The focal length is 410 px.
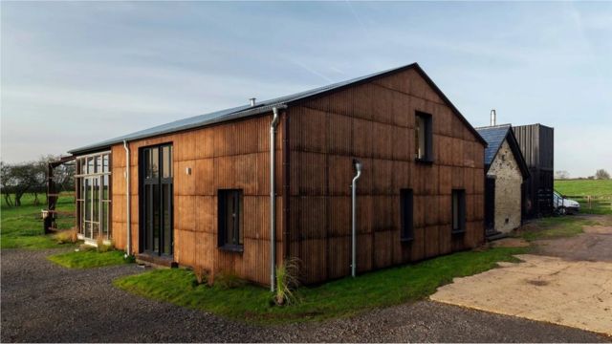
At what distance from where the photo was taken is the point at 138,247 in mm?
13156

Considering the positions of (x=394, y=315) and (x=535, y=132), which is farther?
(x=535, y=132)

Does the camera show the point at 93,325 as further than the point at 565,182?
No

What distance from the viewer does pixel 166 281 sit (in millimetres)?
9906

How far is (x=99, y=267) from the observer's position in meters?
12.3

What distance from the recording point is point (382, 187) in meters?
11.3

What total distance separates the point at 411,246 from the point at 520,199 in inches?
478

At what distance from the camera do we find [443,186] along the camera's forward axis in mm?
13789

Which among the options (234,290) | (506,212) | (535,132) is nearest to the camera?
(234,290)

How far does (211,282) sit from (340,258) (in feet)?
10.1

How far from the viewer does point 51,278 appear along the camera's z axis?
11.0 meters

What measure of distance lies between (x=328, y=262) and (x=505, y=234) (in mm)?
13153

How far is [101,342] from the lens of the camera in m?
6.38

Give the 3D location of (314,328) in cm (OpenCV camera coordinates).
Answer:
(14, 261, 678)

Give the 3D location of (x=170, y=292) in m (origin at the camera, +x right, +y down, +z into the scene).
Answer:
(-2.99, 2.68, 9.00)

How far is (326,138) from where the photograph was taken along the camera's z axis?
961 centimetres

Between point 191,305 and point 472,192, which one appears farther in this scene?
point 472,192

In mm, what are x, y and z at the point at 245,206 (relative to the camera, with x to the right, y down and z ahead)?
(-1400, 805, 9383)

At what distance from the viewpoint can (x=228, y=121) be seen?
9.84m

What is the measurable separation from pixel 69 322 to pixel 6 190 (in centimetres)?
3671

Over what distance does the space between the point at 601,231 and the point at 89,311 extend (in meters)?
21.1

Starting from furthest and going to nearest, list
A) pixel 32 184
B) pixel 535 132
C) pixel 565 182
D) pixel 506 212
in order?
pixel 565 182 → pixel 32 184 → pixel 535 132 → pixel 506 212

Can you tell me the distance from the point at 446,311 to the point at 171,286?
19.9 ft
